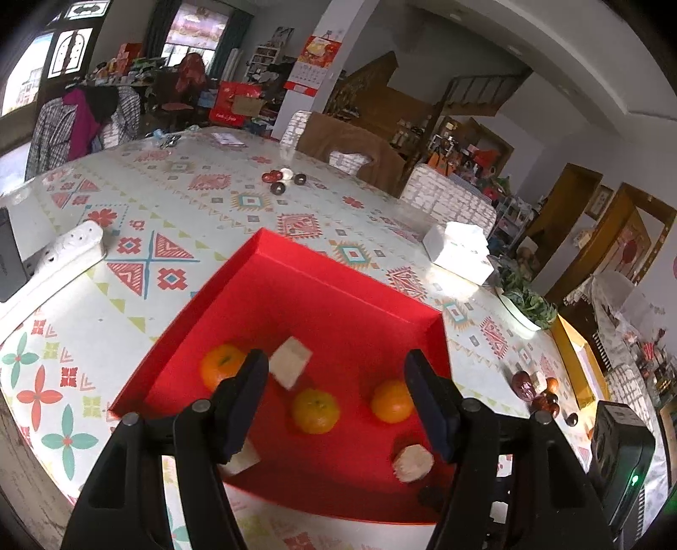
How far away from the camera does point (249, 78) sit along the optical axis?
2058mm

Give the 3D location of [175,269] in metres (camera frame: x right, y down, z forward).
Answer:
(-0.162, -0.016, 0.226)

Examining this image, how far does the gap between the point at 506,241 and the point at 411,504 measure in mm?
4238

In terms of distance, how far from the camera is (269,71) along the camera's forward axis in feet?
6.57

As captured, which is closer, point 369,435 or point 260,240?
point 369,435

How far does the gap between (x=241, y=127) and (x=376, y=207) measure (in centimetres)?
231.7

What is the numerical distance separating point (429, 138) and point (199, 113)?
2798mm

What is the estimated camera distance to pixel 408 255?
0.45 metres

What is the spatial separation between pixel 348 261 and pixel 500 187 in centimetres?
293.3

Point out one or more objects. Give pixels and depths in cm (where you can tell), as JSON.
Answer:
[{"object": "plant dish", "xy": [525, 305], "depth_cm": 46.6}, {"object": "white tissue box", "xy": [459, 252], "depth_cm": 45.1}, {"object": "white power strip", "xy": [55, 262]}, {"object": "red tray", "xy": [322, 292], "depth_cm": 28.3}]

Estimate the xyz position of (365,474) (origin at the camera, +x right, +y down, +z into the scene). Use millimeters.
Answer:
(21, 138, 153)

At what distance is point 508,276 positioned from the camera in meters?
0.52

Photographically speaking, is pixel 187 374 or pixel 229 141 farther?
pixel 229 141

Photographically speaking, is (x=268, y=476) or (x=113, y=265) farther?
(x=113, y=265)

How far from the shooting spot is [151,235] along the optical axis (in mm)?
242

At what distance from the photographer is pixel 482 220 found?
2.997 feet

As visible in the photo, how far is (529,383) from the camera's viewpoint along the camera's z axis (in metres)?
0.27

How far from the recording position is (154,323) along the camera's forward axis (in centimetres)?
17.6
